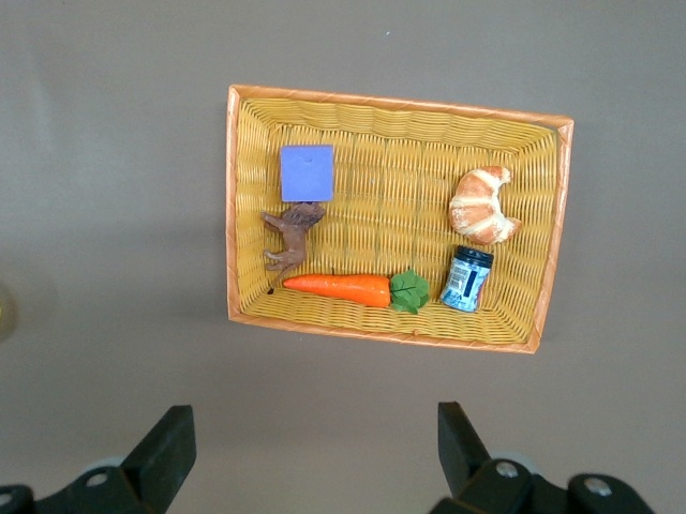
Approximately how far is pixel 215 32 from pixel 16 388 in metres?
0.59

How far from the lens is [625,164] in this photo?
523 mm

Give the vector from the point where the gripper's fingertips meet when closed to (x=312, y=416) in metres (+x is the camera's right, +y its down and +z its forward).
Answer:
(-0.037, 0.169, 0.437)

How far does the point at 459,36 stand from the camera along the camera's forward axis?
1.659 feet

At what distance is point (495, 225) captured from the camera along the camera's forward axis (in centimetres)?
49.6

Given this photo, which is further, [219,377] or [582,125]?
[219,377]

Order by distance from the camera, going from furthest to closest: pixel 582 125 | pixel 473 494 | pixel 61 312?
pixel 61 312 → pixel 582 125 → pixel 473 494

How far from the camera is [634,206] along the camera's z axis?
532 millimetres

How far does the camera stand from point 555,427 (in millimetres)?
590

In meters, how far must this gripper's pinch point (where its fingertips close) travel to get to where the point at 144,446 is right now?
0.07

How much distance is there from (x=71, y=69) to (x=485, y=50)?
0.53 m

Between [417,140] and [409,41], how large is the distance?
0.12 m

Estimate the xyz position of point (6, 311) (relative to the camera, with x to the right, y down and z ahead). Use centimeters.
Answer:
(-49.0, 7.6, 59.4)

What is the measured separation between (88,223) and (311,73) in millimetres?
365

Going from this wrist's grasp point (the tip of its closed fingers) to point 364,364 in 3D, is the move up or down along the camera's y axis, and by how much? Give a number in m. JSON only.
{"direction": "down", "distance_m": 0.090}

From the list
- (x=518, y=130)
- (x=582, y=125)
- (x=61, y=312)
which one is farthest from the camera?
(x=61, y=312)

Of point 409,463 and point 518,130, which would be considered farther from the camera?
point 409,463

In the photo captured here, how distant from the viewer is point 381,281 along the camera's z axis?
1.748 feet

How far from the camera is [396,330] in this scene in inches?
20.54

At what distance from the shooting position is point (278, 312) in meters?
0.53

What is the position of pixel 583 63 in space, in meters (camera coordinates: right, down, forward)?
(0.292, -0.240, 0.504)

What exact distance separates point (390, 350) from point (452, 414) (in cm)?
45.1

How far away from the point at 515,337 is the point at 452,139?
261 mm

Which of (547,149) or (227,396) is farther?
(227,396)

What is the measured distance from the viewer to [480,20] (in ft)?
1.65

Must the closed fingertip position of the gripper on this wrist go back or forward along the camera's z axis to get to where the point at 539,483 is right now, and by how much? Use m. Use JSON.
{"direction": "back", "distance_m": 0.061}

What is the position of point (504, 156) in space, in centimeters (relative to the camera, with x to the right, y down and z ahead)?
(19.9, -12.8, 51.9)
